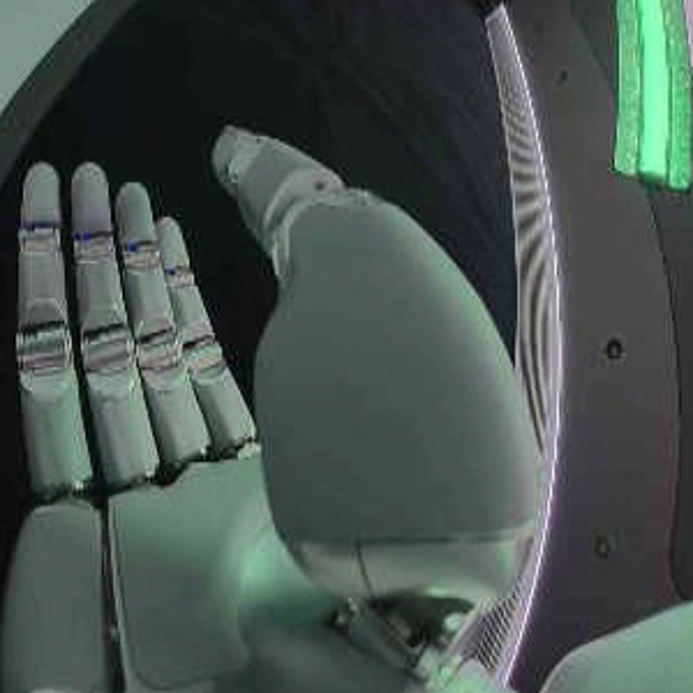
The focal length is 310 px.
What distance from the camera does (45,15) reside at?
0.088m

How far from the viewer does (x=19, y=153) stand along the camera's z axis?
0.138 meters

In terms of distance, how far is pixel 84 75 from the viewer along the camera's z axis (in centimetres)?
17.5

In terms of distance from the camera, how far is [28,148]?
14.5cm

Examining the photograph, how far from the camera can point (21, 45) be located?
82mm

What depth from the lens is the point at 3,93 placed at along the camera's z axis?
8.7 centimetres
